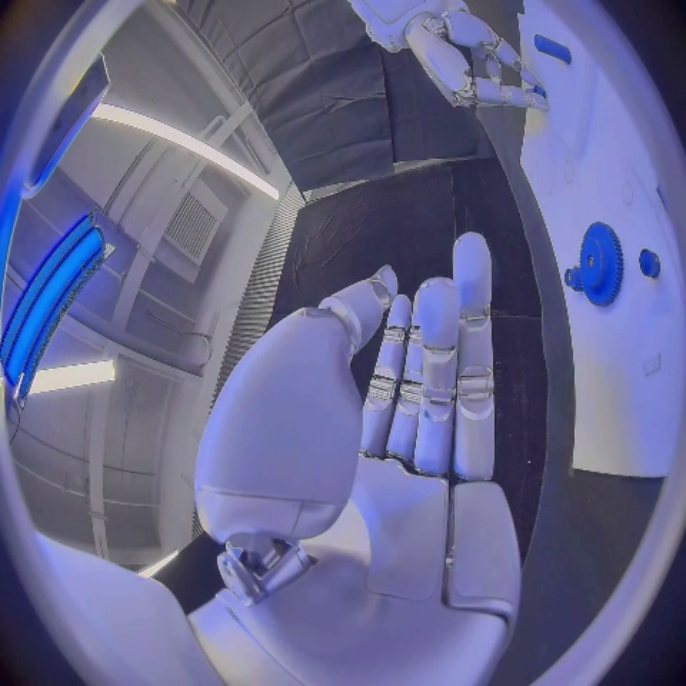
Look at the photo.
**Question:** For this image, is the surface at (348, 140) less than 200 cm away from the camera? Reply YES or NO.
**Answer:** YES

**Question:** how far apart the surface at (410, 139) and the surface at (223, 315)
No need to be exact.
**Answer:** 153 cm

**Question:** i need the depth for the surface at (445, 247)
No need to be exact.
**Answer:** 66 cm

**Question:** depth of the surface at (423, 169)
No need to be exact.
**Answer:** 81 cm

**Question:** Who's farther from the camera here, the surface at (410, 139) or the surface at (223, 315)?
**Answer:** The surface at (223, 315)

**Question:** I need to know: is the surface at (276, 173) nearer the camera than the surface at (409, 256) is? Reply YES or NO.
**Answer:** NO

